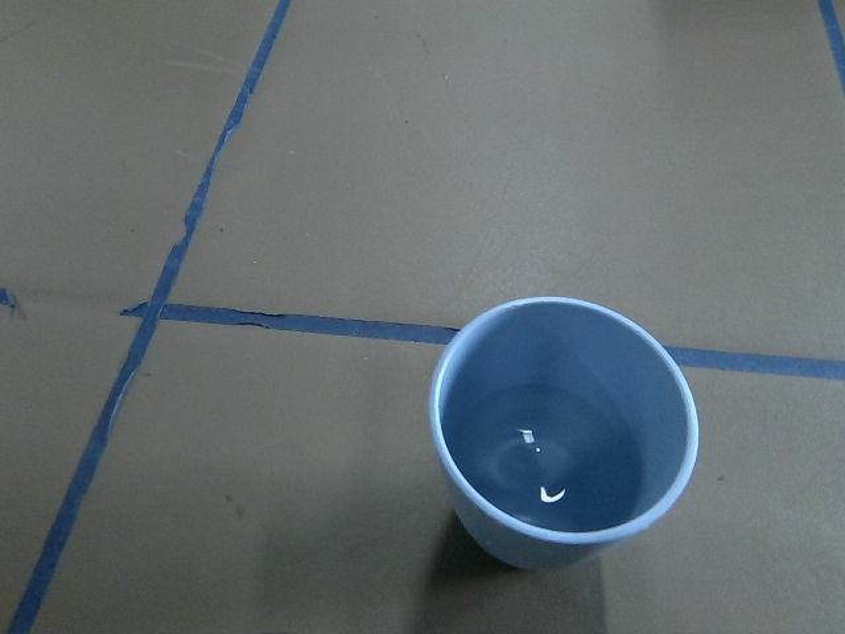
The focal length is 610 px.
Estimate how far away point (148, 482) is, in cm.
28.4
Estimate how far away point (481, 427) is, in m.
0.259
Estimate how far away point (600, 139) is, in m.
0.382
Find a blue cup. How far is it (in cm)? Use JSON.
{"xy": [564, 423], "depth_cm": 25.1}
